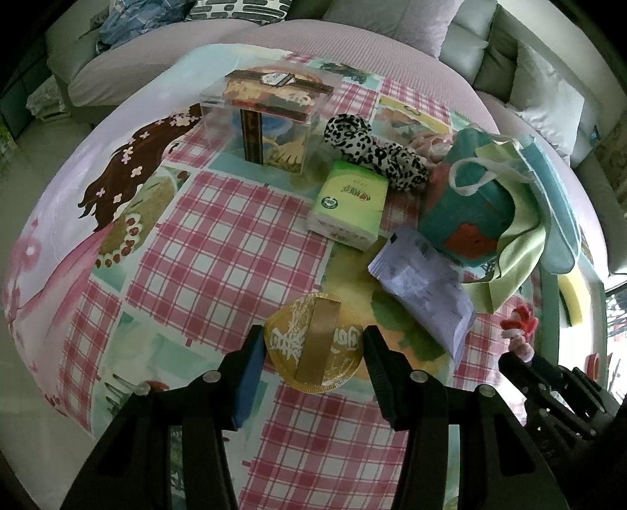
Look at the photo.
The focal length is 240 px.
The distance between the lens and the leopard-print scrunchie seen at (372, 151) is 17 cm.
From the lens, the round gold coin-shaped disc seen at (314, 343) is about 11 cm away.
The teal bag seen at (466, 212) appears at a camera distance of 13 cm.
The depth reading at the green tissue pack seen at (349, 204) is 15 cm.
